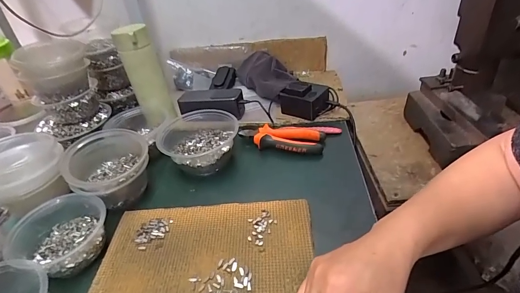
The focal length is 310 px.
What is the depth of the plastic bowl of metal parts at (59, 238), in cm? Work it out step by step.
Opposite edges: (7, 236), (105, 235)
Real span ≈ 12.9 cm
Apparent span = √((105 - 7)² + (236 - 235)²) = 98 px
Distance = focal length × real span / apparent span = 310 × 12.9 / 98 = 40.8 cm
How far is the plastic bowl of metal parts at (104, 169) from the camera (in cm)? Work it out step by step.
Opposite edges: (59, 165), (147, 165)
Real span ≈ 13.7 cm
Apparent span = 147 - 59 = 88 px
Distance = focal length × real span / apparent span = 310 × 13.7 / 88 = 48.3 cm
